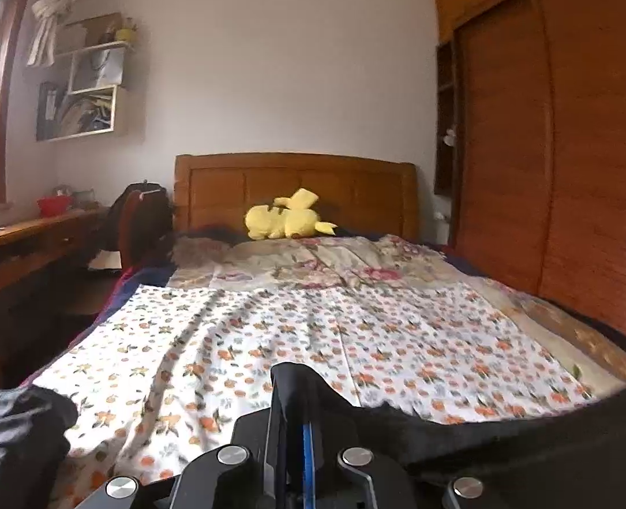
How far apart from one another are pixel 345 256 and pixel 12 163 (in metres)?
1.89

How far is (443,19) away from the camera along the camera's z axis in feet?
6.34

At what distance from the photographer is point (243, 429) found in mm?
88

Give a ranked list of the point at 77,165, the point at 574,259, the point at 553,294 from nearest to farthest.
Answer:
the point at 574,259 < the point at 553,294 < the point at 77,165

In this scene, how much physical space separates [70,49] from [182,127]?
0.99m

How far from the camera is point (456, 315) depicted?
102.3 cm

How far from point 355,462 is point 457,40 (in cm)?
222.2

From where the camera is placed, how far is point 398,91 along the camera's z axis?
2128mm

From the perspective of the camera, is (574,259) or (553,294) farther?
(553,294)

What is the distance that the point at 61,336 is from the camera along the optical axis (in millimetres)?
1056

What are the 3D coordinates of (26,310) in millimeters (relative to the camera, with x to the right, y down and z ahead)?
(-1130, 183, 1051)

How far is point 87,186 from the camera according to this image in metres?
1.94

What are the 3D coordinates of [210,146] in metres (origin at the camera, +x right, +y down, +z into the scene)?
(-0.610, -0.668, 2.036)

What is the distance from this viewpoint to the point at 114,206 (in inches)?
71.55

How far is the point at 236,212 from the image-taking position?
2.00 m

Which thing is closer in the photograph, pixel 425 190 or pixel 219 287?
pixel 219 287

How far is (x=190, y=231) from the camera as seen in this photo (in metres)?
1.83

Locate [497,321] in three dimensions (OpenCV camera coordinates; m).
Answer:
(0.543, 0.182, 0.928)

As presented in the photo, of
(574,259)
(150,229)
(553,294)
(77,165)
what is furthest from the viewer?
(77,165)

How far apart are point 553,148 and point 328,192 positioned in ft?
4.25

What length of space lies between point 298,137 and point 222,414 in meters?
1.86

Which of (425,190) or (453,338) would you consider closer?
(453,338)

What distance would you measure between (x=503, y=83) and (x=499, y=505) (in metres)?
1.81
